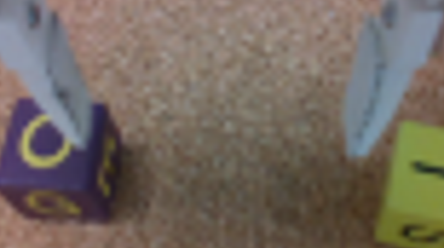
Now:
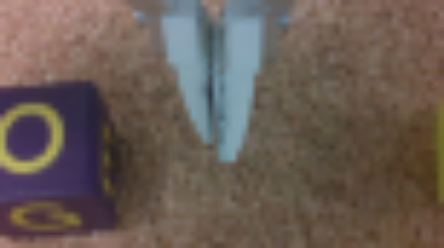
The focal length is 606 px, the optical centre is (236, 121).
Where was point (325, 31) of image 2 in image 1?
[310, 82]
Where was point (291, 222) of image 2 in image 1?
[248, 237]
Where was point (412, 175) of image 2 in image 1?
[357, 213]
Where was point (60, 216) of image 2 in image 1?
[64, 205]
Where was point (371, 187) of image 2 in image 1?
[321, 218]
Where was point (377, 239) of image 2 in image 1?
out of view
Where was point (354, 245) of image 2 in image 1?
out of view
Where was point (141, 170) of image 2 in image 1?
[136, 178]
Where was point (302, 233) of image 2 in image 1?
out of view
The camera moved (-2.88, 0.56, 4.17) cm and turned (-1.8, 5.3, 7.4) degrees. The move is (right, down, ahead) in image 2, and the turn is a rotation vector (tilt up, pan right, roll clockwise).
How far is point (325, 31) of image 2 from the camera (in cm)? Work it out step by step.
In image 1: (310, 82)
Lens distortion: small
Corrected for the turn = (310, 82) rotated by (1.8, -5.3, -7.4) degrees = (247, 58)
Disparity in x = 247 − 325 = -78 px
Pixels from centre = 247 − 236 = 11 px
Depth = (focal length × move right − pixels from centre × move ahead) / disparity = (606 × (-2.88) − 11 × 4.17) / (-78) = (-1745.28 − 45.87) / (-78) = -1791.15 / (-78) = 23.0 cm
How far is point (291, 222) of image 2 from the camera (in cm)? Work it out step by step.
In image 1: (248, 237)
Lens distortion: small
Corrected for the turn = (248, 237) rotated by (1.8, -5.3, -7.4) degrees = (206, 219)
Disparity in x = 206 − 291 = -85 px
Pixels from centre = 206 − 236 = -30 px
Depth = (focal length × move right − pixels from centre × move ahead) / disparity = (606 × (-2.88) − (-30) × 4.17) / (-85) = (-1745.28 − (-125.1)) / (-85) = -1620.18 / (-85) = 19.1 cm
